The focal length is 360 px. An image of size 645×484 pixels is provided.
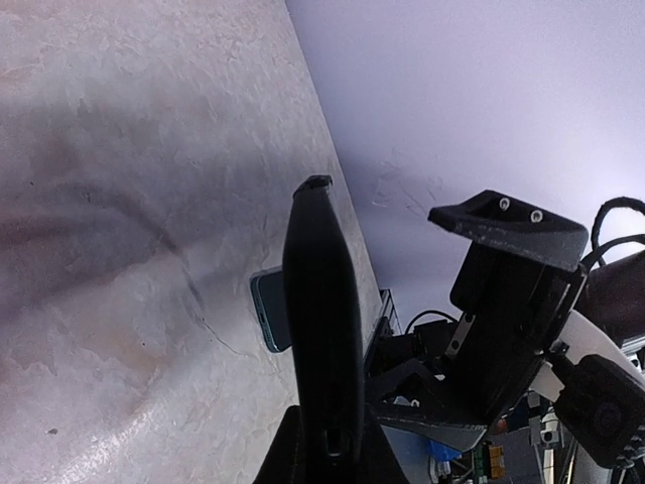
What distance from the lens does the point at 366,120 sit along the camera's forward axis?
704mm

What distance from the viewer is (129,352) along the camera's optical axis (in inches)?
6.72

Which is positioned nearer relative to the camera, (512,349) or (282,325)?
(512,349)

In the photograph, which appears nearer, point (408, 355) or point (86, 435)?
point (86, 435)

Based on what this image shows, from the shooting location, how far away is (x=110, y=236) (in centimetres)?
17.9

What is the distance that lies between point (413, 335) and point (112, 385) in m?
0.500

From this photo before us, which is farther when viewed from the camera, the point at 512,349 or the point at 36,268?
the point at 512,349

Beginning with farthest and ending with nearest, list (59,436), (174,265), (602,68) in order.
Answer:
(602,68) > (174,265) > (59,436)

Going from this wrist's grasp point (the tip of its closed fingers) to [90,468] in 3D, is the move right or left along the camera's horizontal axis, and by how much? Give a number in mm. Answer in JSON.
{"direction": "left", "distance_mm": 115}

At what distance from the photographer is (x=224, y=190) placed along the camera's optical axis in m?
0.299

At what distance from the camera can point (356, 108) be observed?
2.310 ft

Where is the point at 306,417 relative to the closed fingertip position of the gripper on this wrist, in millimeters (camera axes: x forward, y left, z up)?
(-35, 4, 19)

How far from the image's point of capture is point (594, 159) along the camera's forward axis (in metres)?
0.575

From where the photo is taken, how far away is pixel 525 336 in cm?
16.5

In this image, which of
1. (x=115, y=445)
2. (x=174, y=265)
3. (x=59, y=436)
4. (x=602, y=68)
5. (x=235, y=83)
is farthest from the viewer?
(x=602, y=68)

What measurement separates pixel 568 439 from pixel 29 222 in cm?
100.4

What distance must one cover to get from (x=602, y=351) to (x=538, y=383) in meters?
0.042

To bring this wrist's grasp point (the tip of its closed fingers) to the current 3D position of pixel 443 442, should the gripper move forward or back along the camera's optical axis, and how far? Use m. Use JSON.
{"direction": "forward", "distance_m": 0.066}

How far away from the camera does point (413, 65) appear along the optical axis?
64.8 cm

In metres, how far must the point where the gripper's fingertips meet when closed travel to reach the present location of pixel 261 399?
0.198

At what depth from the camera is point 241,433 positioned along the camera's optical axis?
23.4 cm

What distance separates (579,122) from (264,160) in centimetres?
63.6

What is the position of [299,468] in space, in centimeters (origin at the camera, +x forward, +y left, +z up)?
(6.3, 0.5, -4.6)

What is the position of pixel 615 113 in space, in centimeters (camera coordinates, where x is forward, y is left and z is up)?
(53.4, -61.1, 27.1)

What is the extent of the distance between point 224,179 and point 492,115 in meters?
0.568

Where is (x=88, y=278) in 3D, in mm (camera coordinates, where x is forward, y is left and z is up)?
(158, 123, -19)

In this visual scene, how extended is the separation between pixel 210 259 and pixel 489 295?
0.195 metres
